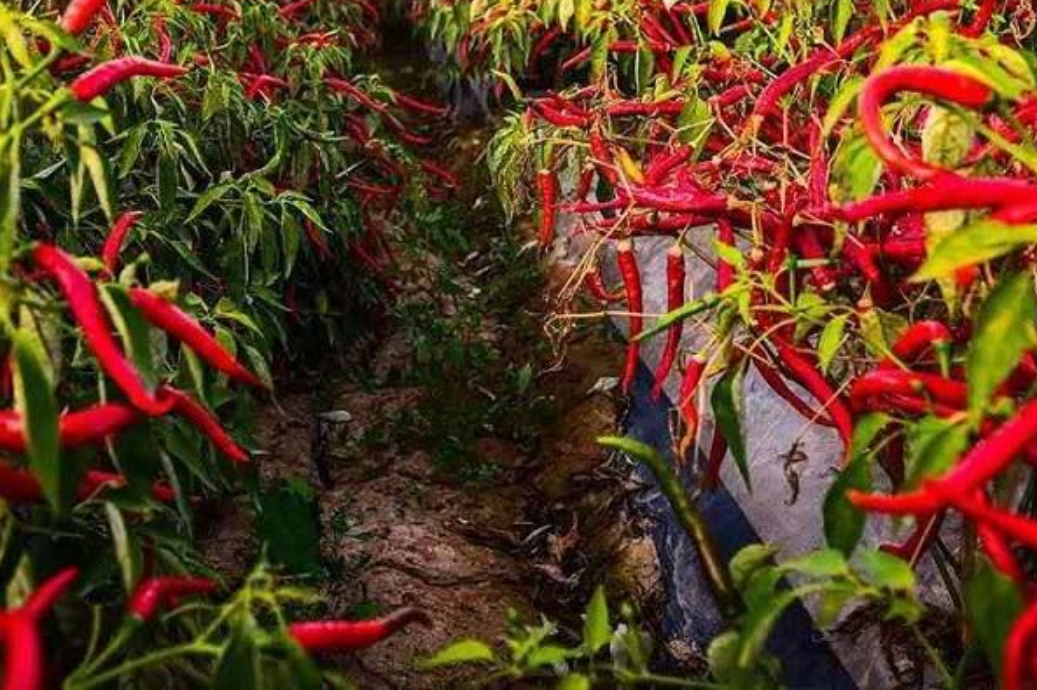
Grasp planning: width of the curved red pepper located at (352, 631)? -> The curved red pepper located at (352, 631) is approximately 1.5 centimeters in width.
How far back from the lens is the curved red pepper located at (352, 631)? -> In this image, the depth of the curved red pepper located at (352, 631) is roughly 70.3 centimeters.
